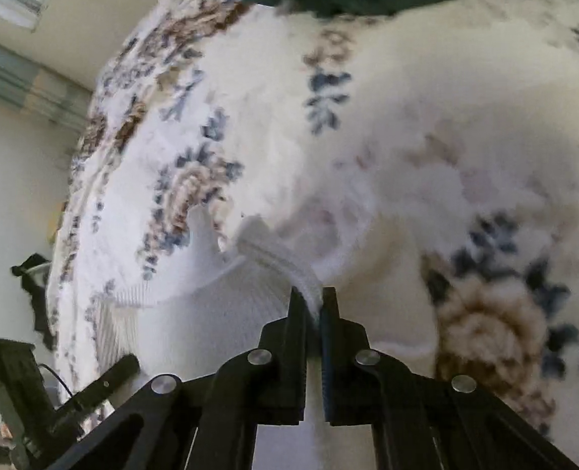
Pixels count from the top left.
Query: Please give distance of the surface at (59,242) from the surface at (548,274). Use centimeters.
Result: About 115.4 centimeters
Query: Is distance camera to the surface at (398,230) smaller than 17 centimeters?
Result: No
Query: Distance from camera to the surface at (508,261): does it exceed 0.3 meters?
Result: No
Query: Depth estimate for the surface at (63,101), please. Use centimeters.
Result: About 147.6 centimeters
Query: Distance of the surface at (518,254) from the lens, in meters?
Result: About 0.176 meters
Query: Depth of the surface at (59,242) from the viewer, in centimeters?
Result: About 82.6 centimeters
